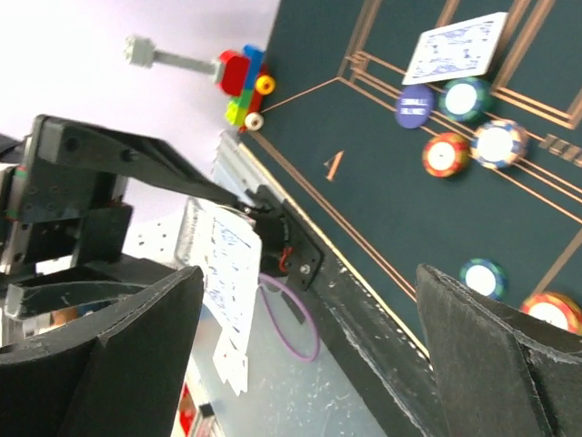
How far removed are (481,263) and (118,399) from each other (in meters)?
0.336

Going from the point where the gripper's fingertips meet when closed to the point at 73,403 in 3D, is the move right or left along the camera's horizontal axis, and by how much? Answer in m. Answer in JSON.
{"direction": "left", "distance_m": 0.043}

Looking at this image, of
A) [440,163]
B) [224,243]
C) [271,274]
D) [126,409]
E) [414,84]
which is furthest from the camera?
[271,274]

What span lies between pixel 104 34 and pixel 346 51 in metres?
0.371

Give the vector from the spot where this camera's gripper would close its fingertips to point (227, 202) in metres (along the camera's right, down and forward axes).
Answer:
(-0.050, -0.039, 0.134)

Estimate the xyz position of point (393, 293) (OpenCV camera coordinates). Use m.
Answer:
(0.117, 0.085, 0.443)

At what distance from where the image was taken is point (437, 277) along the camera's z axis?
12.3 cm

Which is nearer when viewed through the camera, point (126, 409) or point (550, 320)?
point (126, 409)

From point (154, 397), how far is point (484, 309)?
3.47 inches

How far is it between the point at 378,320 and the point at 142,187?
532 millimetres

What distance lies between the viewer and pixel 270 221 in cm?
58.6

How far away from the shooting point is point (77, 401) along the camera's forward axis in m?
0.071

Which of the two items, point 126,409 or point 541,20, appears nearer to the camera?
point 126,409

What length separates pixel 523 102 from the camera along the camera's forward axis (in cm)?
32.5

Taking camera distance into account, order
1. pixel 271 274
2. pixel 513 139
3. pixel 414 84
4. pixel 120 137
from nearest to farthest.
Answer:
pixel 120 137, pixel 513 139, pixel 414 84, pixel 271 274

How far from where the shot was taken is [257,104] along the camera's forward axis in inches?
26.46

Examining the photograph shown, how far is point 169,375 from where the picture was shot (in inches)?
4.55

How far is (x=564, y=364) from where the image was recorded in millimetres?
59

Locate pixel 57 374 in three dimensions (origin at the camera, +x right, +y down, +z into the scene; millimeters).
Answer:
(-38, 26, 66)

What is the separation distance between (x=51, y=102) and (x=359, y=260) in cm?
53.3

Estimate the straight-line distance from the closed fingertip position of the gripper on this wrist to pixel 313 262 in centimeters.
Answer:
40.7

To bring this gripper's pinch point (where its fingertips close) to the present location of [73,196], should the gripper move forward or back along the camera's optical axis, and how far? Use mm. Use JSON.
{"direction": "forward", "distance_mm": 100}

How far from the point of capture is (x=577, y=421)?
0.185ft

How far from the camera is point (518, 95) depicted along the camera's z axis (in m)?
0.328

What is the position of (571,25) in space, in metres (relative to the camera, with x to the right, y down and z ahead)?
(0.219, -0.150, 0.296)

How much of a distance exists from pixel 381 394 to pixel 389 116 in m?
0.322

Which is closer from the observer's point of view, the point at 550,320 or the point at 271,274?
the point at 550,320
